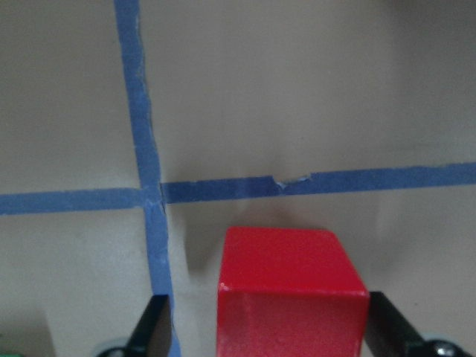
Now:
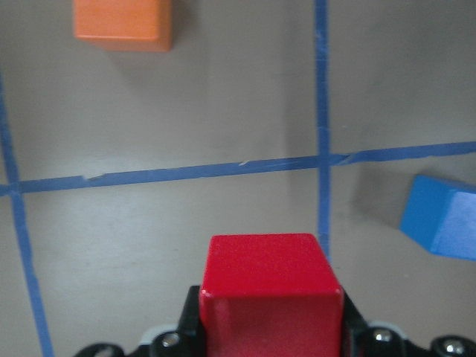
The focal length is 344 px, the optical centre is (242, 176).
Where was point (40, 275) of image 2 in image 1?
[184, 337]
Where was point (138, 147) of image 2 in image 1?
[383, 125]
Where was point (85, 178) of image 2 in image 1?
[279, 180]
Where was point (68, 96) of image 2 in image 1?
[265, 25]
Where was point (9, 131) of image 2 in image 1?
[151, 92]
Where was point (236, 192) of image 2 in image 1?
out of view
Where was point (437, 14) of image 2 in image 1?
out of view
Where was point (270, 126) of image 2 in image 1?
out of view
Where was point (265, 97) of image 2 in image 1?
out of view
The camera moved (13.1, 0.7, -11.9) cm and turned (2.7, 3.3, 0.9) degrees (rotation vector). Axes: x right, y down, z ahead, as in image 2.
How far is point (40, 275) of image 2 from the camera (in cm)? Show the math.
Same point in image 1: (184, 337)
Lens distortion: small
With the camera's turn undone = (184, 337) rotated by (-2.7, -3.3, -0.9) degrees = (165, 360)
Shift in x = 165 − 40 = 125 px
Pixels from centre = 165 − 242 = -77 px
Depth = (focal length × move right − pixels from centre × move ahead) / shift = (344 × 13.1 − (-77) × (-11.9)) / 125 = (4506.4 − 916.3) / 125 = 3590.1 / 125 = 28.7 cm
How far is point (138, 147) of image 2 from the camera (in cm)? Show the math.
Same point in image 1: (383, 125)
Lens distortion: small
With the camera's turn undone = (383, 125) rotated by (-2.7, -3.3, -0.9) degrees = (359, 140)
Shift in x = 359 − 138 = 221 px
Pixels from centre = 359 − 242 = 117 px
Depth = (focal length × move right − pixels from centre × move ahead) / shift = (344 × 13.1 − 117 × (-11.9)) / 221 = (4506.4 − (-1392.3)) / 221 = 5898.7 / 221 = 26.7 cm
